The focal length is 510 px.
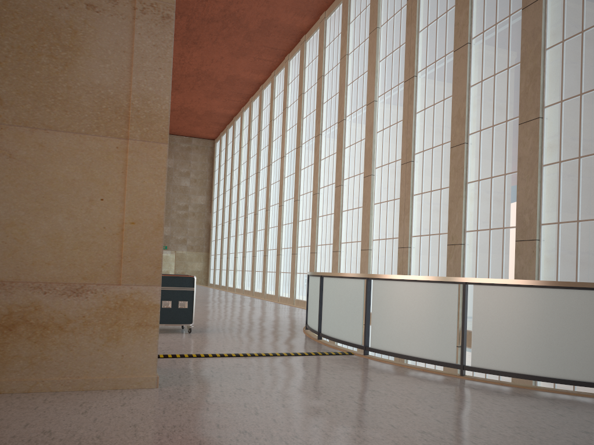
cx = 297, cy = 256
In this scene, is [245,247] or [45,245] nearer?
[45,245]

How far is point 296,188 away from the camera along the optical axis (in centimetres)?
3359

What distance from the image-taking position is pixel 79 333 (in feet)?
23.0

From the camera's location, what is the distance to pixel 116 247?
7.22 metres

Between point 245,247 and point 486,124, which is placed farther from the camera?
point 245,247

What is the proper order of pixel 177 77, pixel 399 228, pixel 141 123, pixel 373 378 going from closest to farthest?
pixel 141 123 → pixel 373 378 → pixel 399 228 → pixel 177 77

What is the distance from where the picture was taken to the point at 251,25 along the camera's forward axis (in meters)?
32.7

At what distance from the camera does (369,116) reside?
2442cm

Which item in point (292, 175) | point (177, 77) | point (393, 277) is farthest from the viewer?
point (177, 77)

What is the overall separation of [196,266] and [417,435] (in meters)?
57.1

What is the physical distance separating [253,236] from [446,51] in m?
26.4

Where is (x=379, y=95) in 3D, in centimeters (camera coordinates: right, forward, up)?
(385, 2391, 747)

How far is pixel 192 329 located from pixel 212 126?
45139mm

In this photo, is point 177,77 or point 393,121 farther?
point 177,77

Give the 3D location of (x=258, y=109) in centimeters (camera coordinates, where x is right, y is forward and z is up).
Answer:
(-332, 4418, 1261)

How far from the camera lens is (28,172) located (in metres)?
6.85

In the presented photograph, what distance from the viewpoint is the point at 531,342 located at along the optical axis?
8460 millimetres

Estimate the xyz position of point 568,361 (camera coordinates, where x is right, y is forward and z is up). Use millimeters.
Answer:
(4320, 8176, -1677)

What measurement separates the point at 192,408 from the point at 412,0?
20466mm

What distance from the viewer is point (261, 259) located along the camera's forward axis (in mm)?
41056

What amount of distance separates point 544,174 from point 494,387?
850 centimetres

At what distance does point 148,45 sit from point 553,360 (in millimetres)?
7887

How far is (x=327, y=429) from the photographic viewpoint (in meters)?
5.73
